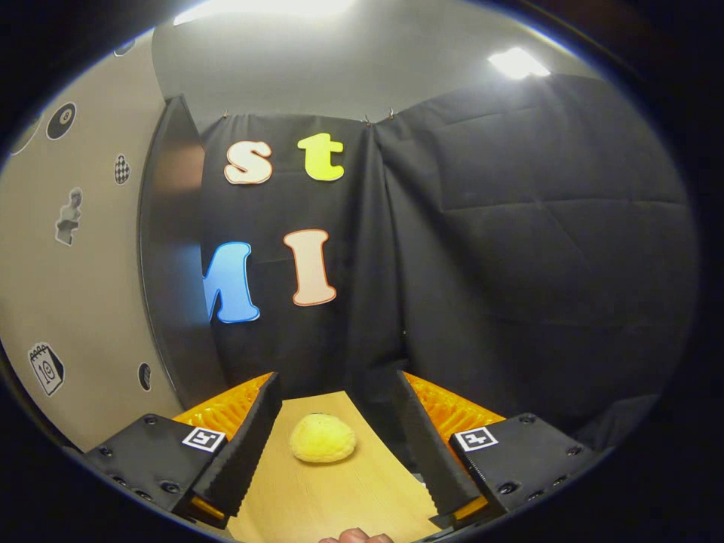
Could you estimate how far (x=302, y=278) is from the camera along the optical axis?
0.86m

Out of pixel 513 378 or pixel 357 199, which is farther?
pixel 357 199

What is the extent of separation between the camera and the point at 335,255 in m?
0.92

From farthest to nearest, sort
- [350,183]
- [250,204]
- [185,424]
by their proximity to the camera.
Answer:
[350,183] > [250,204] > [185,424]

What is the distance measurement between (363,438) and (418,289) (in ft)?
1.94

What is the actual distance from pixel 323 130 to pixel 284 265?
751 millimetres

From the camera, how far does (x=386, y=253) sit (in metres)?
0.95

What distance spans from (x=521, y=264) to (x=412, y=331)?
18.64 inches

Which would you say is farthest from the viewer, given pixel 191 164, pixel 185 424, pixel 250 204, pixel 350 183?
pixel 350 183

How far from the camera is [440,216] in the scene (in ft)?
2.61

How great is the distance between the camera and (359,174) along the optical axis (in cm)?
98.9

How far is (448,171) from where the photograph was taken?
75.7cm

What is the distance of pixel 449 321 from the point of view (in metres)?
0.77

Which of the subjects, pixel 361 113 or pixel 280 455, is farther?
pixel 361 113

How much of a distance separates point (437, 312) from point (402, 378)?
2.360 feet

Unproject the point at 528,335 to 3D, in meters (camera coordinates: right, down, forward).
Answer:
(0.500, 0.207, 0.576)

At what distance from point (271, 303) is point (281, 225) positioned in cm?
32.8

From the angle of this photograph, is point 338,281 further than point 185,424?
Yes

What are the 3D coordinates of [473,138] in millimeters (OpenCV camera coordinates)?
(406, -527, 667)

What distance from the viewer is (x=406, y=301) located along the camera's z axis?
88.3cm

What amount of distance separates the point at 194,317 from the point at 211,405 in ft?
1.48

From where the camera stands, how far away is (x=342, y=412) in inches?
26.51

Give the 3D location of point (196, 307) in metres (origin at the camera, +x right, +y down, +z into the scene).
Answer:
(-0.371, 0.091, 0.451)
